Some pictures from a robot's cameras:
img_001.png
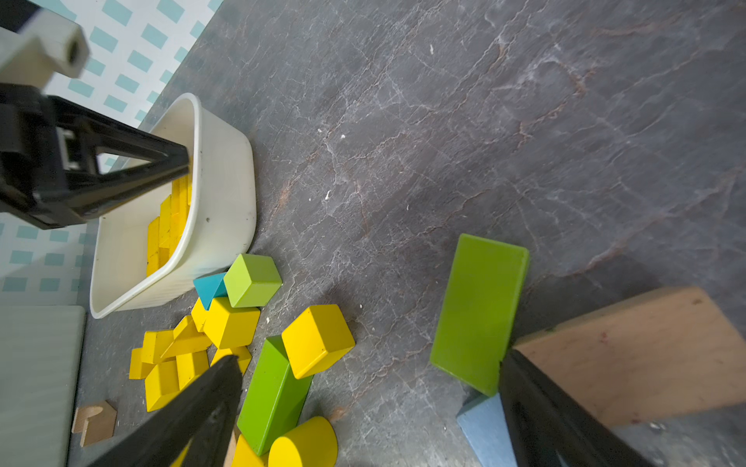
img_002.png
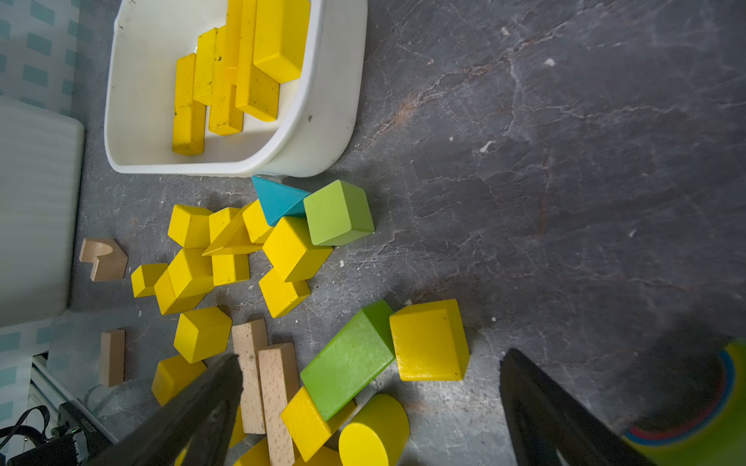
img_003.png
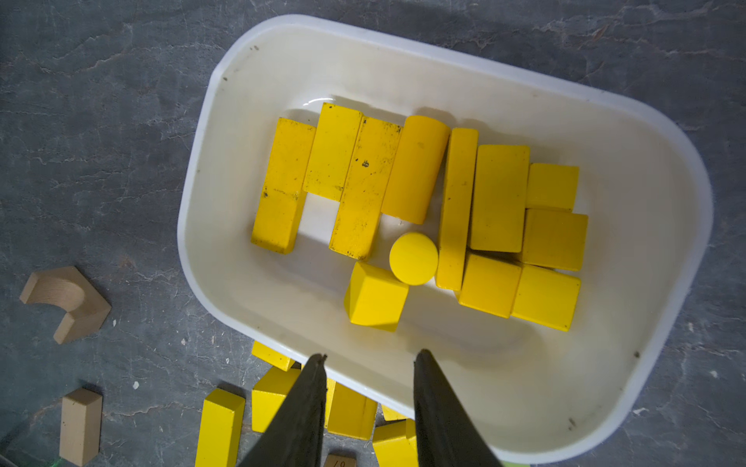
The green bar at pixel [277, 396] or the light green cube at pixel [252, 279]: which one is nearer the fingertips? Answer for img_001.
The answer is the green bar.
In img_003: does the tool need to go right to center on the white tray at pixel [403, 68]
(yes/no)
Yes
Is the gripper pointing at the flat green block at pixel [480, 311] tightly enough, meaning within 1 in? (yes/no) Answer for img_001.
No
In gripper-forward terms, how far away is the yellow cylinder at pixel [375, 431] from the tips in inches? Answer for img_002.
0.5 in along the approach axis.
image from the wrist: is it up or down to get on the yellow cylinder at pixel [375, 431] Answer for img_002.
I'd say down.
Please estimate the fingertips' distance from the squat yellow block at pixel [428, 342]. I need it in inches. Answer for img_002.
1.6 in away.
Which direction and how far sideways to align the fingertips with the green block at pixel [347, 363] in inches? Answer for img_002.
Maybe 0.5 in left.
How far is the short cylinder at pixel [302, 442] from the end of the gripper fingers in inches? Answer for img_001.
Close to 3.9 in.
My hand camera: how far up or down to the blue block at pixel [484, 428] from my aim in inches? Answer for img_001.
1.6 in down in the wrist view.
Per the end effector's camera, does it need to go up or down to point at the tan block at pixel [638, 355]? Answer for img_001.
The gripper should go up.
